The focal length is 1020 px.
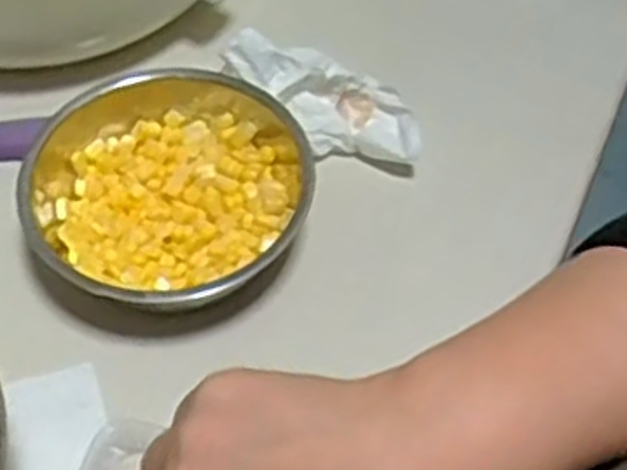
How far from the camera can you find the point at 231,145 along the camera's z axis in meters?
0.536

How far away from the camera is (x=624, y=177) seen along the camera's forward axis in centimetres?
96.9

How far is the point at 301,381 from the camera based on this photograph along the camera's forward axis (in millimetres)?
338

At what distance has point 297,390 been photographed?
0.333 meters

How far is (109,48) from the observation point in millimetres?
587

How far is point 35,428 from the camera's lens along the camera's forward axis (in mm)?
468

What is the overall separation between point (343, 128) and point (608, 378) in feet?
0.897

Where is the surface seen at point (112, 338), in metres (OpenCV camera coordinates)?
(-0.101, 0.052, 0.508)

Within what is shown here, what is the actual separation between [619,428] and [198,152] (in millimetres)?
287

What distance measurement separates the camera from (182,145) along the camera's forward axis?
0.543 m

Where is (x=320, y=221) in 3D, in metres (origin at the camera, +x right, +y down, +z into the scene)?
(0.003, -0.008, 0.551)

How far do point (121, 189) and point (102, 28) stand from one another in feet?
0.340

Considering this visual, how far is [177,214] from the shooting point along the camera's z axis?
53.1 centimetres

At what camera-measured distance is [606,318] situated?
1.067ft

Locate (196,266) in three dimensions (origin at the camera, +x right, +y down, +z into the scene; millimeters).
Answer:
(-59, 16, 509)

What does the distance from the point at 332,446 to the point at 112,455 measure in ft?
0.561
